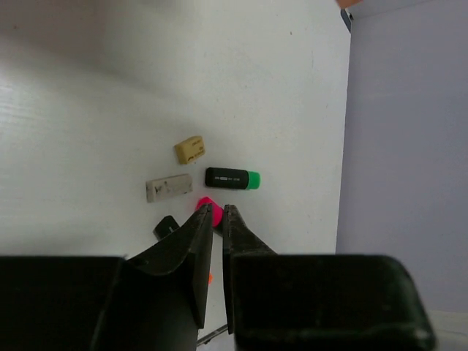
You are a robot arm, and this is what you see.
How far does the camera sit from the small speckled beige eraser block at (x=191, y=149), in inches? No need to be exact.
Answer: 12 in.
